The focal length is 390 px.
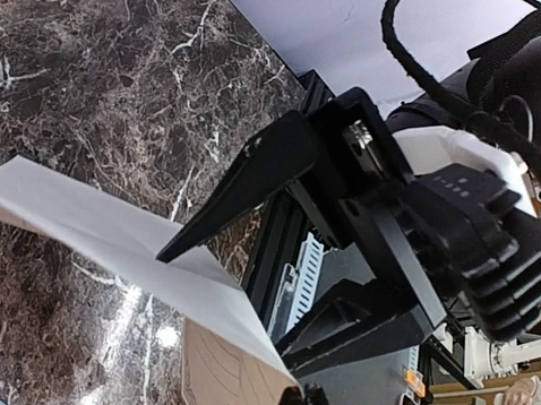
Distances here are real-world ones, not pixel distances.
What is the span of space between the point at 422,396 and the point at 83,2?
0.875 m

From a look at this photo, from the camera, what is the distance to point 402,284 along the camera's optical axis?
0.519ft

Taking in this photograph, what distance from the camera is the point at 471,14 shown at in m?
0.556

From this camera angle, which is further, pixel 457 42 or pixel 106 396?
pixel 457 42

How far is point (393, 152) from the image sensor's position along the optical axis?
5.67 inches

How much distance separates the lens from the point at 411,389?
2.201 feet

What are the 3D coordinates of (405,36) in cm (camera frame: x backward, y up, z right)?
(-62.9, 30.0, 24.2)

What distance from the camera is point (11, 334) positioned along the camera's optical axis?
0.245 m

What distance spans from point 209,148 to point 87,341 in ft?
0.871

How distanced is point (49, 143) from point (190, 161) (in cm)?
16.8

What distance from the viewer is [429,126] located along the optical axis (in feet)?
0.519

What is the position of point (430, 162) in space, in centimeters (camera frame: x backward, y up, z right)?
(-14.8, 1.6, 6.5)

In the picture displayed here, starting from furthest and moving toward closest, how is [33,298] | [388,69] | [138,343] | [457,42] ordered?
1. [388,69]
2. [457,42]
3. [138,343]
4. [33,298]

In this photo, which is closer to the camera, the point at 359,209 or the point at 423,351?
the point at 359,209

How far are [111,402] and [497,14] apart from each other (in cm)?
77.1

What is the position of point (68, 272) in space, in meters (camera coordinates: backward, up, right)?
(-0.297, -0.059, -0.172)

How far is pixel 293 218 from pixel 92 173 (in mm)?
296

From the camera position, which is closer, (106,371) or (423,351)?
(106,371)

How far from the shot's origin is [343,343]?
0.527 ft

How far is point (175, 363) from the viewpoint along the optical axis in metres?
0.349

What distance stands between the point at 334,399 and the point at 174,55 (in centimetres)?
51.4

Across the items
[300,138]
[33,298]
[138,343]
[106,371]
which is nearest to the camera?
[300,138]

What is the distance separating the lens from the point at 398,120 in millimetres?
175
